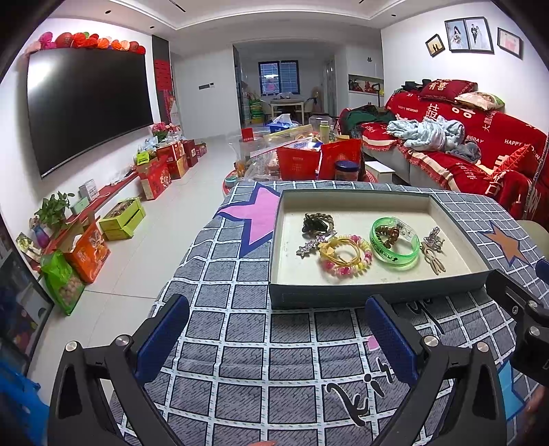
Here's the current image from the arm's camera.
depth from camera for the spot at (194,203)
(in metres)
About 1.71 m
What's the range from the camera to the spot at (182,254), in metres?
About 1.18 m
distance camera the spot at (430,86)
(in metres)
About 1.37 m
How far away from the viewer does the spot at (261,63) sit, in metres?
About 4.46 m
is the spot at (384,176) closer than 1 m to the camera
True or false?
False
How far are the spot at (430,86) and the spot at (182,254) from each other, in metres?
About 2.78 m
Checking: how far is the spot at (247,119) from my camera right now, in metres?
About 4.93 m
